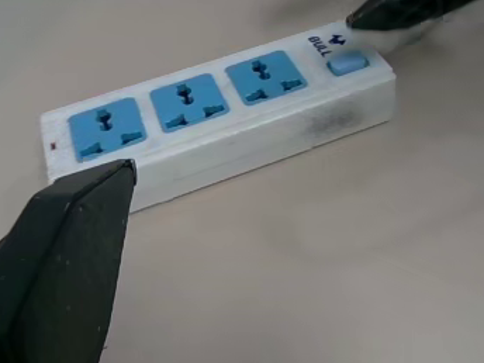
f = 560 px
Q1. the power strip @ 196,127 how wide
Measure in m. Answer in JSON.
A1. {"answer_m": 0.062}

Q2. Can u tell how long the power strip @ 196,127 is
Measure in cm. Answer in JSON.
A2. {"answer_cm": 17.2}

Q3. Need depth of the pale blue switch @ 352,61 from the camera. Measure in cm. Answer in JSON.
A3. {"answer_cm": 28.1}

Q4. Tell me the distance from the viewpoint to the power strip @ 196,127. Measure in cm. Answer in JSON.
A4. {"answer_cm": 26.7}

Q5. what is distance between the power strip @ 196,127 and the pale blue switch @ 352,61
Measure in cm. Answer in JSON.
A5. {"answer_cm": 8.5}

